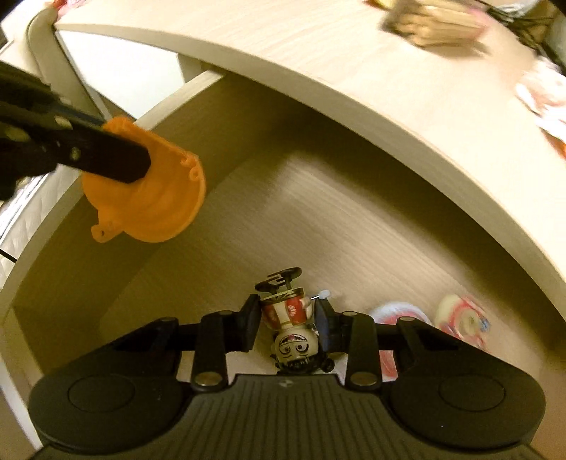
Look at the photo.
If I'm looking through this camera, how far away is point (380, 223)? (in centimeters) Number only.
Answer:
22.4
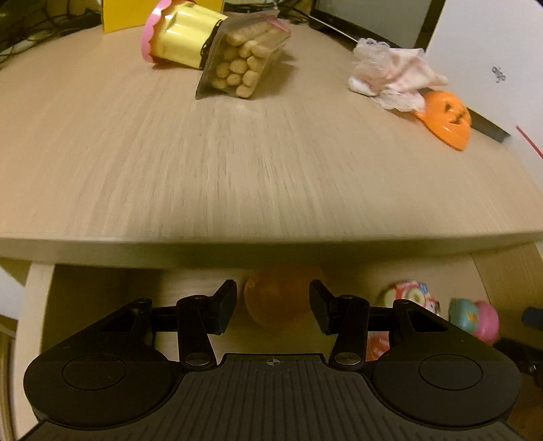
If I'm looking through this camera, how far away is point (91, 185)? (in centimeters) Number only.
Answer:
7.6
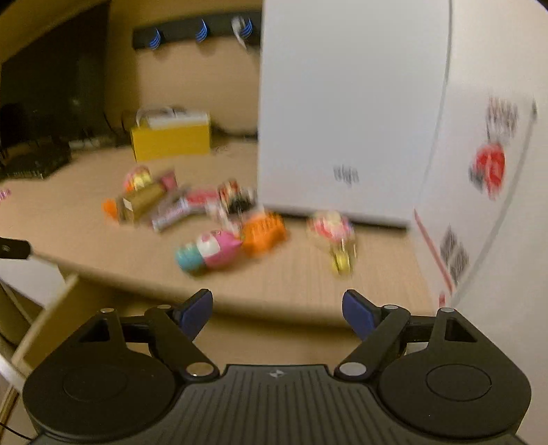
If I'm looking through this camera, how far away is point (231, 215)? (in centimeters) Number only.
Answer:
31.4
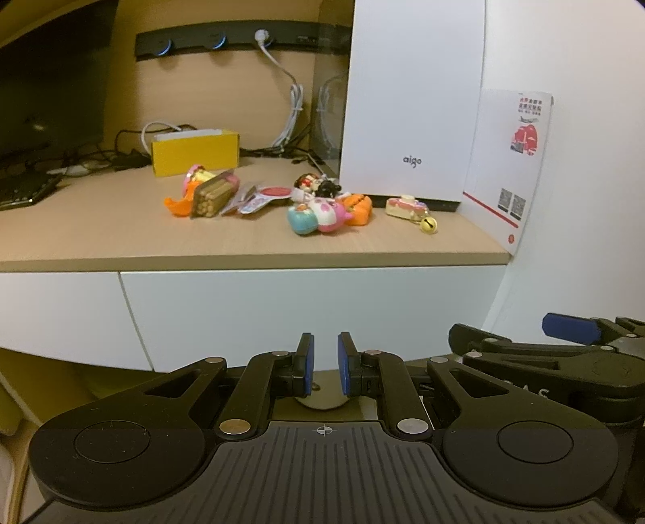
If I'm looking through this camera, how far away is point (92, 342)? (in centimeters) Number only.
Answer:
29.9
